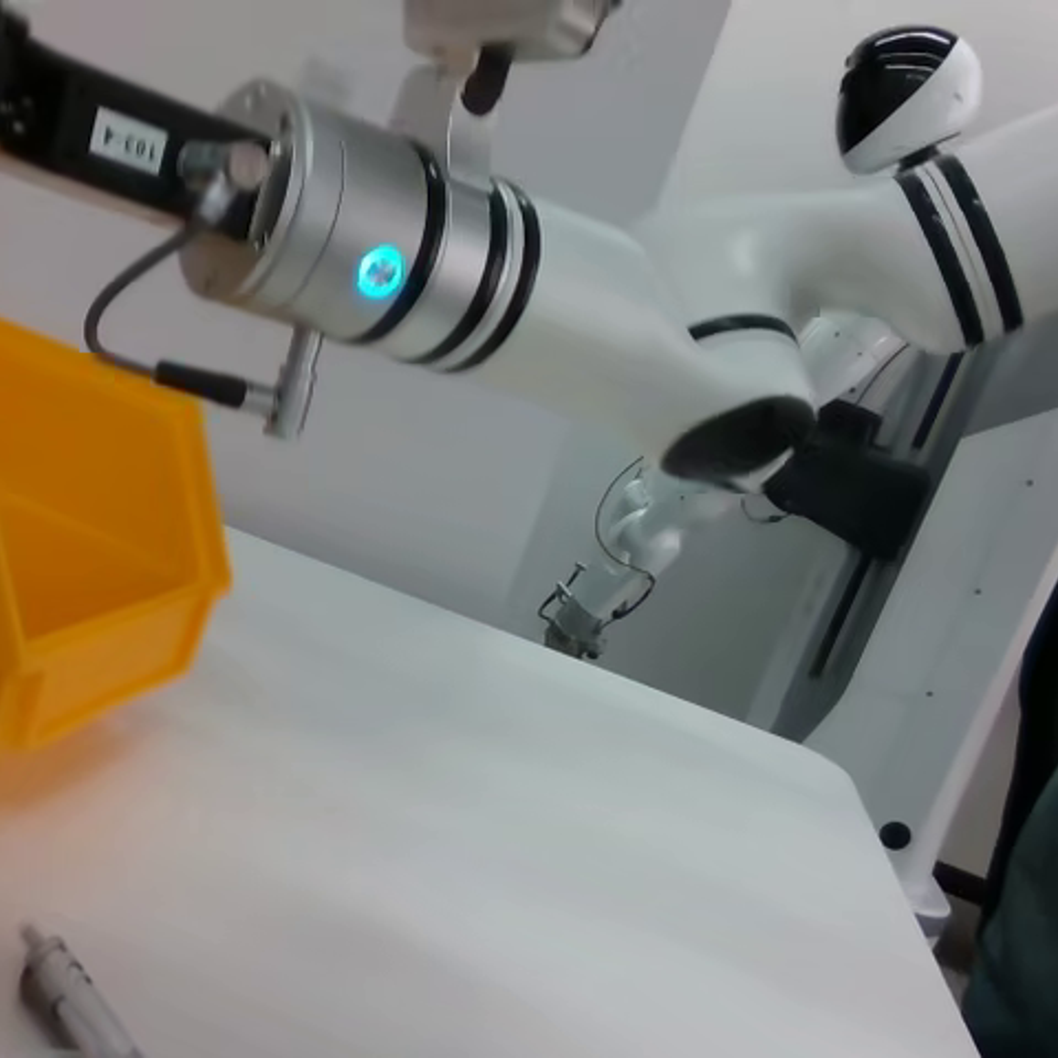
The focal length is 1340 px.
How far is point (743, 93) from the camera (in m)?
2.18
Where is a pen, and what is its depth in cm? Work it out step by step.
Position in the image: (78, 999)
Edges: (38, 1022), (94, 983)
Apparent span = sqrt((94 - 38)^2 + (1022 - 983)^2) = 68 px
Real span ≈ 1.6 cm
Distance = focal length * real span / apparent span = 1340 * 1.6 / 68 = 31.5 cm
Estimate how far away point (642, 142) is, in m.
0.76
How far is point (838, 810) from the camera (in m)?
0.66
